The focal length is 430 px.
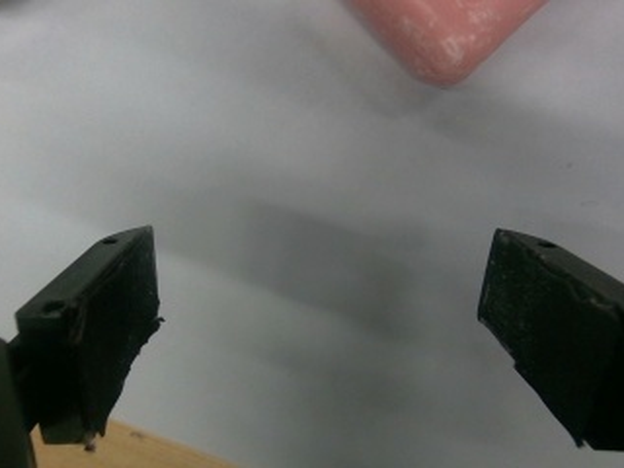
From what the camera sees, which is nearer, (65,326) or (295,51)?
(65,326)

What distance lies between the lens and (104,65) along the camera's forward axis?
13.0 cm

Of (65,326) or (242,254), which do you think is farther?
(242,254)

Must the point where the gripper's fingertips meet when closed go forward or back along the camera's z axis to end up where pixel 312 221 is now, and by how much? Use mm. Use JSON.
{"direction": "forward", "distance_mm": 22}

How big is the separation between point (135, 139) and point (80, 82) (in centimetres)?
2.6

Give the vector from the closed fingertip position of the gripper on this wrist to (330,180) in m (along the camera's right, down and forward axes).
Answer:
(0.006, -0.023, 0.022)

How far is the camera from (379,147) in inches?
5.28

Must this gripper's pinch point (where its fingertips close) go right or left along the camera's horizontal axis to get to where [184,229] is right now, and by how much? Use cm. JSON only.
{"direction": "left", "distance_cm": 4.0}

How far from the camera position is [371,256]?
0.446ft

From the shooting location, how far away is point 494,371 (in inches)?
5.49

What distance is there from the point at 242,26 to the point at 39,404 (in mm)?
116

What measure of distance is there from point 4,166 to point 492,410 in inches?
6.98

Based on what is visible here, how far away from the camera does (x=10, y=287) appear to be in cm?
13.3

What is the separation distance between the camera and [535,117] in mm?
135

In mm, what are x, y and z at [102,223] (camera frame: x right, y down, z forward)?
(-69, -4, 133)

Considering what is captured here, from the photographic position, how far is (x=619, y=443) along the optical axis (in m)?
0.07

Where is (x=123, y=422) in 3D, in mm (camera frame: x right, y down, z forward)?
(-63, 63, 137)

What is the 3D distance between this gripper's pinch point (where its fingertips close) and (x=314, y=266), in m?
0.02

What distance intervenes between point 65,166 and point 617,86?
17.3cm

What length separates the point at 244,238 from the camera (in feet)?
0.44

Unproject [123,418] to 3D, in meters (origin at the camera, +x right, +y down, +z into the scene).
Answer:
(-0.063, 0.062, 0.137)

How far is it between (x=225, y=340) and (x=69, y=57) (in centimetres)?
10.5

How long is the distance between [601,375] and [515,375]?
8.1cm

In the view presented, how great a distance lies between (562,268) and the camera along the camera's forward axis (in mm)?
75
